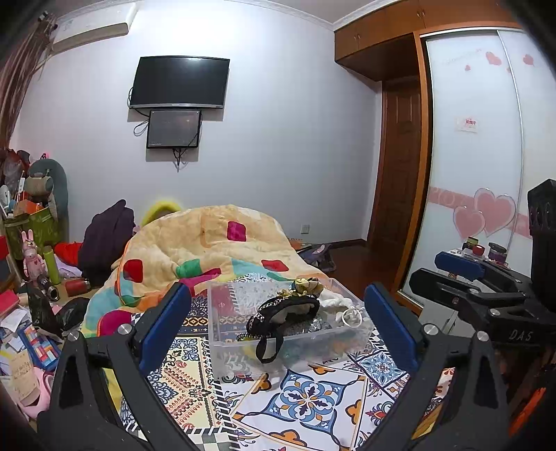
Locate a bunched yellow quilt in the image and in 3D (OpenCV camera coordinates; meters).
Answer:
(215, 243), at (-0.247, 0.075, 0.806)

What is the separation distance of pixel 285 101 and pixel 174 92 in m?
0.92

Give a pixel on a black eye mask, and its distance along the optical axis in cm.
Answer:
(282, 310), 25.2 cm

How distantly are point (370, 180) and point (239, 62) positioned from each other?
1.83 m

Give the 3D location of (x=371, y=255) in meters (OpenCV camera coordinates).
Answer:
(1.032, 0.353, 2.193)

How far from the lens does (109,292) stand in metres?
0.49

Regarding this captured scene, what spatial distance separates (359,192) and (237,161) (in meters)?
1.37

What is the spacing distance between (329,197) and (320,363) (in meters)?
1.93

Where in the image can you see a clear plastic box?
(222,333)

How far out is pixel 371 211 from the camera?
2302mm

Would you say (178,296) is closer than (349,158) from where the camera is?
Yes

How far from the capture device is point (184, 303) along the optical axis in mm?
93

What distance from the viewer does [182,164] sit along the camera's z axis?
1440mm

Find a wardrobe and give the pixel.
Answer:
(472, 156)

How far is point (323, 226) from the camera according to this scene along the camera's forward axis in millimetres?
2161

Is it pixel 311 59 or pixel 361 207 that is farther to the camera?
pixel 361 207

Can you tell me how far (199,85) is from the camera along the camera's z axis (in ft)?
4.07

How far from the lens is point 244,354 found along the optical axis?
220mm

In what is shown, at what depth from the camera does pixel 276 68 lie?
147.9 cm

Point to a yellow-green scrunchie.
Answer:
(305,286)

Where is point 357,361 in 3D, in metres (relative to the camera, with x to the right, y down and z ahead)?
(0.125, 0.219, 0.273)

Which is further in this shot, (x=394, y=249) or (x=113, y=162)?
(x=394, y=249)
